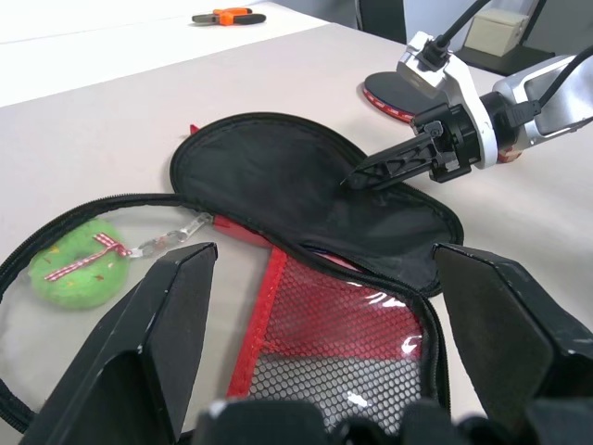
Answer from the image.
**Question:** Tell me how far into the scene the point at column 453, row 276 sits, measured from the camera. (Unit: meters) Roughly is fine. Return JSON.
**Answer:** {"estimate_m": 0.09}

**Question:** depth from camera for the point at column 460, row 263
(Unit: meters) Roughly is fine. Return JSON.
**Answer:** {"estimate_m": 0.09}

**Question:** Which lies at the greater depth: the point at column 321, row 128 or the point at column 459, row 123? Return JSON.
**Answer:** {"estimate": "point at column 321, row 128"}

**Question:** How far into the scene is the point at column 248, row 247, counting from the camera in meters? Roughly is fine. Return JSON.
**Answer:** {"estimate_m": 0.28}

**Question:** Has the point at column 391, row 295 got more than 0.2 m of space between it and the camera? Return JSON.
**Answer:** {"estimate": true}

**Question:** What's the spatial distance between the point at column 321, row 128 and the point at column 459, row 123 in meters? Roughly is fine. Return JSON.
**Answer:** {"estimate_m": 0.17}

